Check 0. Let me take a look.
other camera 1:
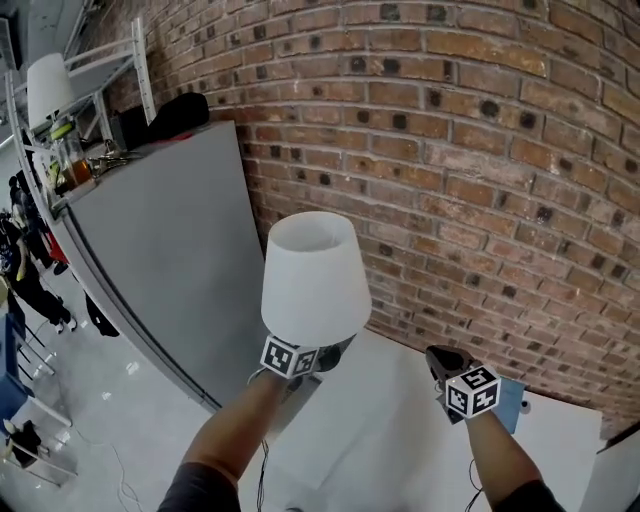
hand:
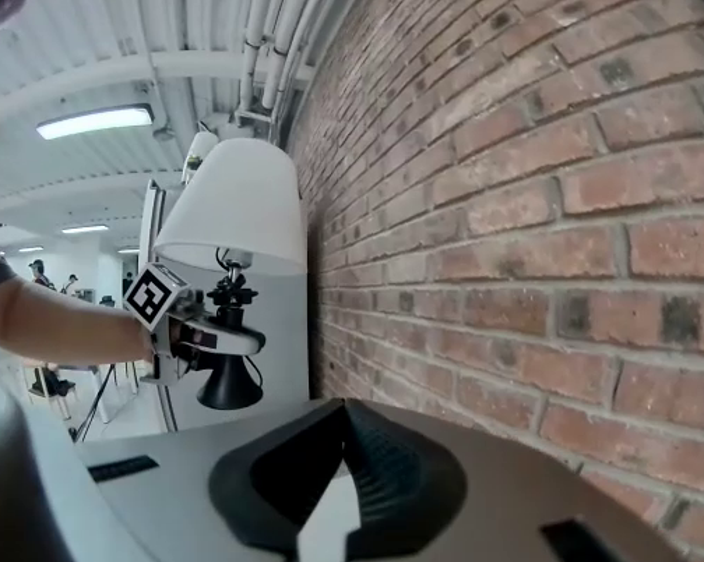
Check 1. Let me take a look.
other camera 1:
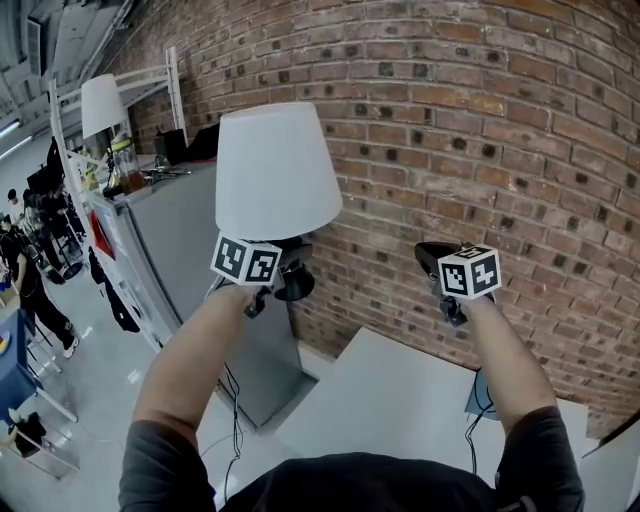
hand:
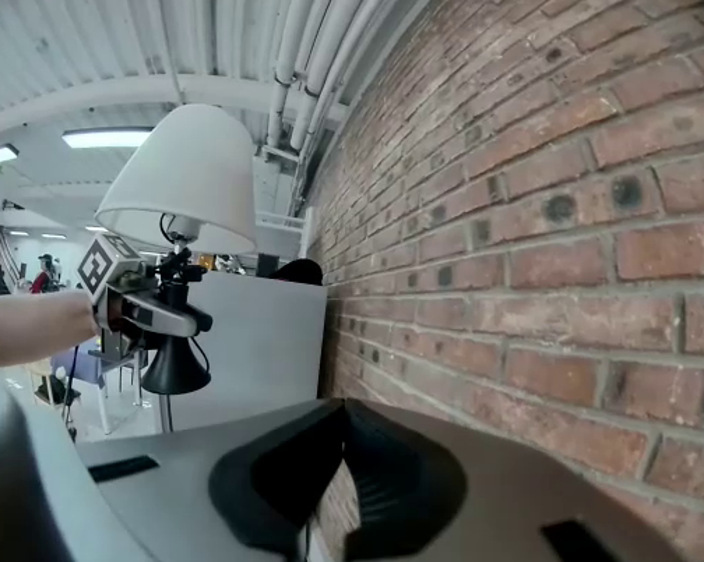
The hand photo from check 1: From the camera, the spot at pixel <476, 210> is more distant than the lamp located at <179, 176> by 13.8 centimeters.
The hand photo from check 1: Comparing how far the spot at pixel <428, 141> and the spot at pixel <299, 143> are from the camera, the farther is the spot at pixel <299, 143>.
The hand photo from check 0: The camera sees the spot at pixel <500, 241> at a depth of 22.8 centimeters.
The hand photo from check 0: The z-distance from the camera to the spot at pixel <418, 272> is 35.7 centimeters.
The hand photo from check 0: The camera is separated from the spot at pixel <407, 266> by 38.2 centimeters.
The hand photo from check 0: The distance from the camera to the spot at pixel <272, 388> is 65.3 centimeters.
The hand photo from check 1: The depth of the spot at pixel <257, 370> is 59.2 centimeters.
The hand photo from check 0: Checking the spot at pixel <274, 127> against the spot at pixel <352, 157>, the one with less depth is the spot at pixel <352, 157>.
